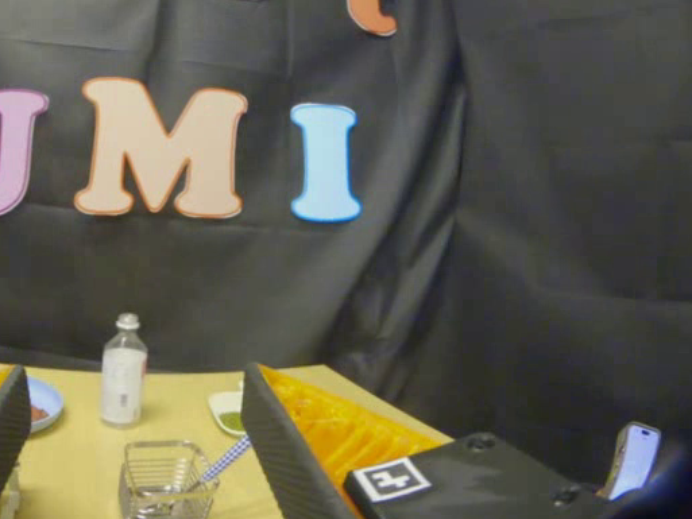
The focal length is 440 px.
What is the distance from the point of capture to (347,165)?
1105 millimetres

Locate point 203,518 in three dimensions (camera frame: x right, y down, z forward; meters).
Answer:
(-0.096, 0.289, 0.344)

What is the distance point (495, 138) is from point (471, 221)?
266 millimetres

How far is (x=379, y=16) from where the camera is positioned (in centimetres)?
116.4

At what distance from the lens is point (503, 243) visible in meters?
1.121

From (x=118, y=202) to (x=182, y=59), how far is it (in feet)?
1.345

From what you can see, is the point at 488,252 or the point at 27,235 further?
the point at 488,252

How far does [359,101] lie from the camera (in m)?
1.115

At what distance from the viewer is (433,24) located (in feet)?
3.996

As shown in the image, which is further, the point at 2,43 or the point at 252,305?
the point at 252,305

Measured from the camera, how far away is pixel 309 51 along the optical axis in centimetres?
103.4

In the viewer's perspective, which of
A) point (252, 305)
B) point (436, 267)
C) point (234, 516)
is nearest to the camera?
point (234, 516)

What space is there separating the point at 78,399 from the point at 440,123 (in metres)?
1.196

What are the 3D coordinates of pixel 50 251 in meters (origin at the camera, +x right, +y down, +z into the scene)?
(-0.594, -0.006, 0.755)

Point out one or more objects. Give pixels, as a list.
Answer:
- basket (165,491)

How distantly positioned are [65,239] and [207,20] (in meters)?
0.684

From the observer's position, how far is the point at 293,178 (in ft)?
3.382

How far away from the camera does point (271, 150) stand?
99.8 centimetres
